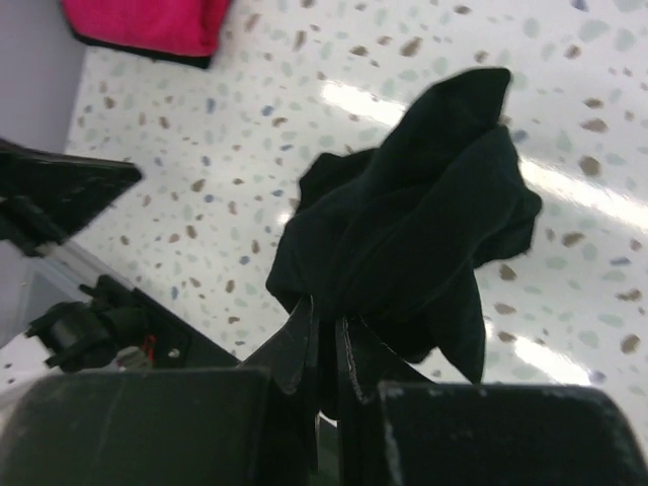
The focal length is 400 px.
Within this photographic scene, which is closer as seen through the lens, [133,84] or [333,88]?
[333,88]

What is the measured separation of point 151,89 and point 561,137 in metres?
0.529

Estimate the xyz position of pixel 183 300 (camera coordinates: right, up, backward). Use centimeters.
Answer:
(-21.9, -7.5, -58.7)

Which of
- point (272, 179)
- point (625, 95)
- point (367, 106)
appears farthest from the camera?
point (272, 179)

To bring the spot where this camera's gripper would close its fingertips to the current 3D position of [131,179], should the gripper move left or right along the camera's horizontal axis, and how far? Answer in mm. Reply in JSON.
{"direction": "left", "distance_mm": 167}

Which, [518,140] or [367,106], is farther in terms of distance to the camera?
[367,106]

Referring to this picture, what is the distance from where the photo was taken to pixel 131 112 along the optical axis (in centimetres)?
58.6

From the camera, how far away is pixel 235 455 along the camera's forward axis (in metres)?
0.030

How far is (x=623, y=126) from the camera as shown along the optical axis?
0.363 metres

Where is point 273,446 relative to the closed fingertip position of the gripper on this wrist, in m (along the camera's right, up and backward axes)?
(-0.005, -0.005, 0.103)

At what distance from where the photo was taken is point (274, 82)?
491 millimetres

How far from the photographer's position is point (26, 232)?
0.283m

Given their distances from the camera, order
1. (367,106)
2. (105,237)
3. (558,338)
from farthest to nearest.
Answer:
1. (105,237)
2. (367,106)
3. (558,338)

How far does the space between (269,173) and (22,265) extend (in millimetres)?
539

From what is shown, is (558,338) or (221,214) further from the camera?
(221,214)

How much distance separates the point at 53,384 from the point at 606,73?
464 mm

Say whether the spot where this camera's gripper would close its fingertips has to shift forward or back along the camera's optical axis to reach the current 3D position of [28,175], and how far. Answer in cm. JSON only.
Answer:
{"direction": "forward", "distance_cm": 13.0}

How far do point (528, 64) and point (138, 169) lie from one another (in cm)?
37.7

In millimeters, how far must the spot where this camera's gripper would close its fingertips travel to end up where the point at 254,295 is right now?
405

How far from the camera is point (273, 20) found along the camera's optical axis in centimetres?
48.2

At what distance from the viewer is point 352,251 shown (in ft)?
0.460

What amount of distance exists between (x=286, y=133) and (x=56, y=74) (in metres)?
0.408

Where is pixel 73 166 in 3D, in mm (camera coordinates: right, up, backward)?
(-196, 63, -298)

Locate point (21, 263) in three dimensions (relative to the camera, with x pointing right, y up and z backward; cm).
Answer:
(-56.2, -2.6, -71.3)

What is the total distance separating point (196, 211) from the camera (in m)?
0.559

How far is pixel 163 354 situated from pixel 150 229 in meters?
0.192

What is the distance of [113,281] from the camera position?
2.045ft
